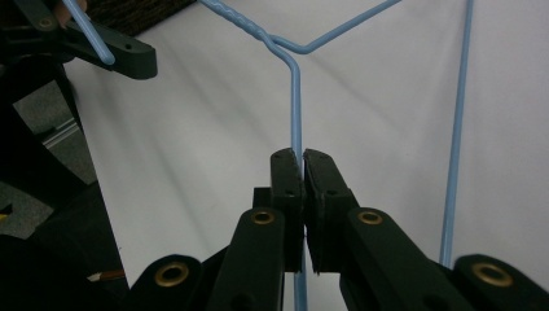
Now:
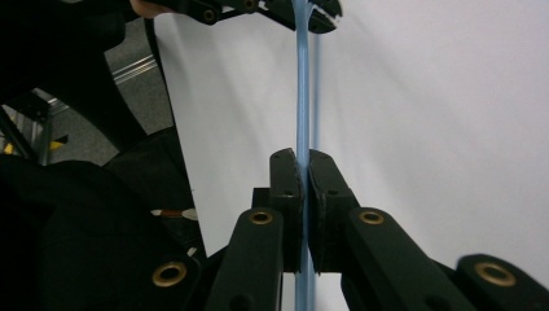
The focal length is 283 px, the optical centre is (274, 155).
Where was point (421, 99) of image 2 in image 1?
[361, 89]
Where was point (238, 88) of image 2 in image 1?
[163, 114]
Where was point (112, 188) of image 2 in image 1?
[31, 260]
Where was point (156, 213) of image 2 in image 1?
[94, 278]
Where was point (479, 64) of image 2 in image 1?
[412, 43]
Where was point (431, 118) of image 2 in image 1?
[376, 107]
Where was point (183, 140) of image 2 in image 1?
[103, 185]
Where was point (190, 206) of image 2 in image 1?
hidden
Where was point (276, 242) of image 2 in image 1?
on the gripper
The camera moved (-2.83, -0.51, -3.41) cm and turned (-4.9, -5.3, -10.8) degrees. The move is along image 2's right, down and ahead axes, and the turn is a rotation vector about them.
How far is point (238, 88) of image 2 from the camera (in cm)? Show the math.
In image 1: (163, 114)
Lens distortion: small
Without the rotation = (163, 114) rotated by (4.9, 5.3, 10.8) degrees = (202, 73)
Shift in x = 202 - 238 = -36 px
Pixels from centre = 202 - 274 = -72 px
Depth = (focal length * move right - pixels from centre * move ahead) / shift = (283 * (-2.83) - (-72) * (-3.41)) / (-36) = (-800.89 - 245.52) / (-36) = -1046.41 / (-36) = 29.1 cm
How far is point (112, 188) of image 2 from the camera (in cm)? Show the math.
In image 1: (31, 260)
Lens distortion: small
Without the rotation = (31, 260) rotated by (4.9, 5.3, 10.8) degrees = (66, 187)
Shift in x = 66 - 112 = -46 px
Pixels from centre = 66 - 274 = -208 px
Depth = (focal length * move right - pixels from centre * move ahead) / shift = (283 * (-2.83) - (-208) * (-3.41)) / (-46) = (-800.89 - 709.28) / (-46) = -1510.17 / (-46) = 32.8 cm
